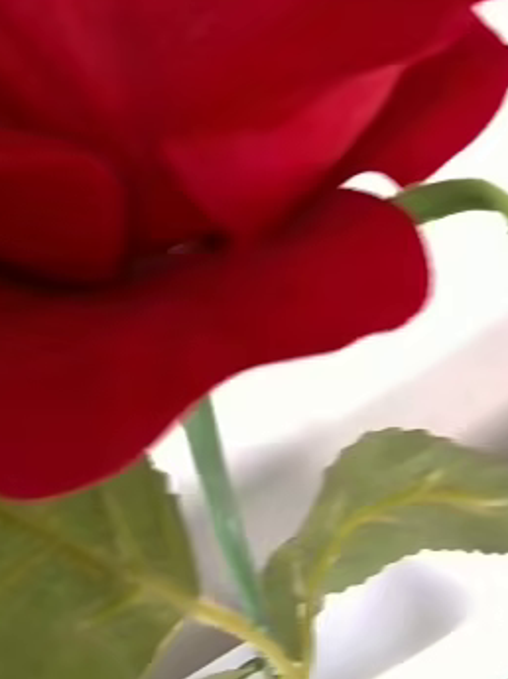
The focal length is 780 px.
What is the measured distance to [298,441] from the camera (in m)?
0.163

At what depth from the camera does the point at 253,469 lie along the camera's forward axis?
164mm

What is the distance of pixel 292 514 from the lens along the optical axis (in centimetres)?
17.3

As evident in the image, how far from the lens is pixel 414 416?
0.551 feet

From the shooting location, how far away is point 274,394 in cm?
15.5

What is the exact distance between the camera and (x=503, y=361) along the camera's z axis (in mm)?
166
